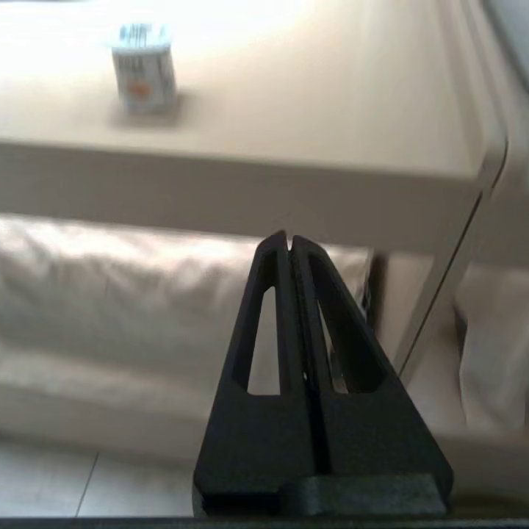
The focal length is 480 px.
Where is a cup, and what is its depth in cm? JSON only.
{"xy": [143, 69], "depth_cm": 39.7}
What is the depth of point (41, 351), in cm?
83.0
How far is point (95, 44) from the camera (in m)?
0.515
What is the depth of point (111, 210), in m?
0.452
